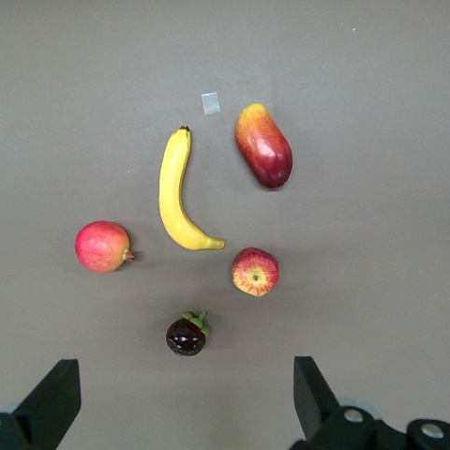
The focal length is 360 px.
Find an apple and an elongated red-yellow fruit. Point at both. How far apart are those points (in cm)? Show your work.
Apple: pixel (256, 271), depth ≈ 51.5 cm
Elongated red-yellow fruit: pixel (263, 147), depth ≈ 49.0 cm
Offset across the image ≈ 17.0 cm
Depth offset = 51.5 − 49.0 = 2.5 cm
Distance = √(offset across the image² + depth offset²) = √(17.0² + 2.5²) = 17.2 cm
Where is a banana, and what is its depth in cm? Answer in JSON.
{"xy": [181, 229], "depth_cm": 53.7}
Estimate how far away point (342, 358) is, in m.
0.595
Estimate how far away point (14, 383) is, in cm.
63.1
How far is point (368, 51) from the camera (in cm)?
51.5
